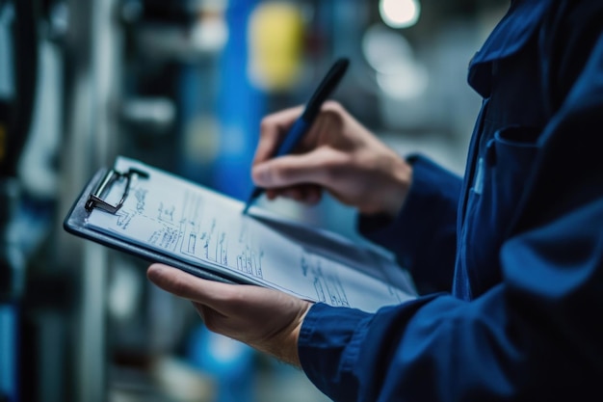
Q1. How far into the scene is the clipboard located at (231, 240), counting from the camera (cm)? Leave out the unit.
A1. 57

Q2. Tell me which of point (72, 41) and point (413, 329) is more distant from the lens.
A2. point (72, 41)

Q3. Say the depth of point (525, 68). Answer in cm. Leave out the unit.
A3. 49

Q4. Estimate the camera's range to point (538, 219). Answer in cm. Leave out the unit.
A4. 45

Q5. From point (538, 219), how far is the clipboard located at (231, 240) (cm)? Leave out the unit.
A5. 22

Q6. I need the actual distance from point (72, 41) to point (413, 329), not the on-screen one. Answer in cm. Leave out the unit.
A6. 48

